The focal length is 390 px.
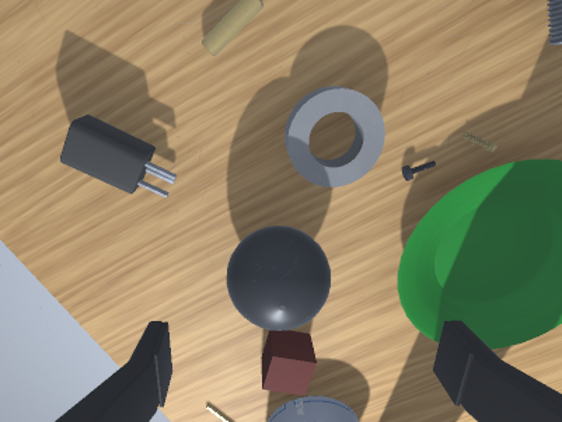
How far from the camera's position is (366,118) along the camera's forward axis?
231 millimetres

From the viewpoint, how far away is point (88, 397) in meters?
0.10

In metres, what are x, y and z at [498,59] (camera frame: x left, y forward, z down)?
(-0.125, 0.245, -0.087)

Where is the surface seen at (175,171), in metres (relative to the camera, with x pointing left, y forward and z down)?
(0.069, 0.251, -0.025)

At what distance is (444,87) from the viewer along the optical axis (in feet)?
0.81

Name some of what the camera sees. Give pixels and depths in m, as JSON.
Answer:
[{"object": "bolt", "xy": [411, 171], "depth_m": 0.256}, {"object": "block", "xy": [288, 362], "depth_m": 0.275}, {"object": "ball", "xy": [278, 278], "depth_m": 0.215}, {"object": "charger", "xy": [111, 156], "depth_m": 0.215}, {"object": "plate", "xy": [512, 251], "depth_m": 0.289}]

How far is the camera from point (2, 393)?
4.663 ft

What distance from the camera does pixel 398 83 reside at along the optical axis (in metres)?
0.24

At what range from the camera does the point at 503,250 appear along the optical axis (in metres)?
0.29

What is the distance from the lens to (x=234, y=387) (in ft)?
1.06

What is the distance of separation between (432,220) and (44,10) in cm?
26.0

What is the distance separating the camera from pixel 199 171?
25.3 centimetres
